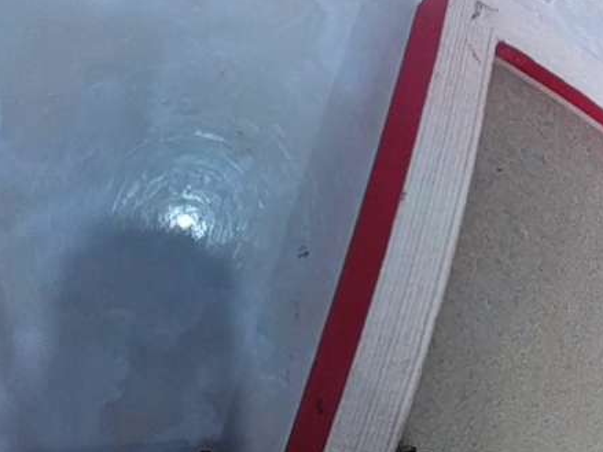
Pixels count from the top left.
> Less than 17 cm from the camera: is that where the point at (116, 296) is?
yes
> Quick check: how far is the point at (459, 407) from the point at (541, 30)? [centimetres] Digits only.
10.0
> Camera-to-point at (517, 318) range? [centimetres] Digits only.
11.1
